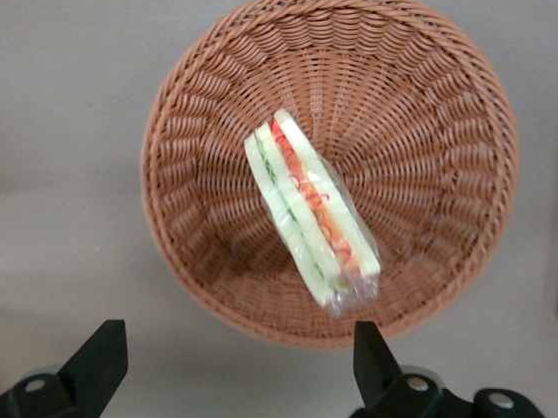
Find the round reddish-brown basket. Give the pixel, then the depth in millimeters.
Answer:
(201, 157), 344 millimeters

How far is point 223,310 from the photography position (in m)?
0.344

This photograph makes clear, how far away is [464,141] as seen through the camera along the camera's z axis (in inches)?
12.41

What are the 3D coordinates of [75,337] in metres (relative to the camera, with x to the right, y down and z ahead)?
(-0.220, 0.139, 0.415)

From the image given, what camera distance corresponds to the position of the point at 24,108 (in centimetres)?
34.4

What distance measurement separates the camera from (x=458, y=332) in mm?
405

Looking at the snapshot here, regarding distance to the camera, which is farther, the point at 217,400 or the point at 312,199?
the point at 217,400

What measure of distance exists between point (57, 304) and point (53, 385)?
348 mm

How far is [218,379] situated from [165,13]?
1.213 ft

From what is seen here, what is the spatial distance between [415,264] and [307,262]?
142 mm

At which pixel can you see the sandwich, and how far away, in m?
(311, 212), 0.270 m

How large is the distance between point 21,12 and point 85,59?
63mm

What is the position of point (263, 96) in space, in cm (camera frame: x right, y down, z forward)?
(-1.4, -9.6, 32.9)

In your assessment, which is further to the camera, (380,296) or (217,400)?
(217,400)

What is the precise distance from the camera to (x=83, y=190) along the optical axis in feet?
1.200

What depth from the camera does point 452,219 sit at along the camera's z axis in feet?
1.112

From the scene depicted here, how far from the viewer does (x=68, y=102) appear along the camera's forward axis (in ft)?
1.122

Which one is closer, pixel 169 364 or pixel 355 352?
pixel 355 352

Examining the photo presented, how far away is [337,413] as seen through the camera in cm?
43.8
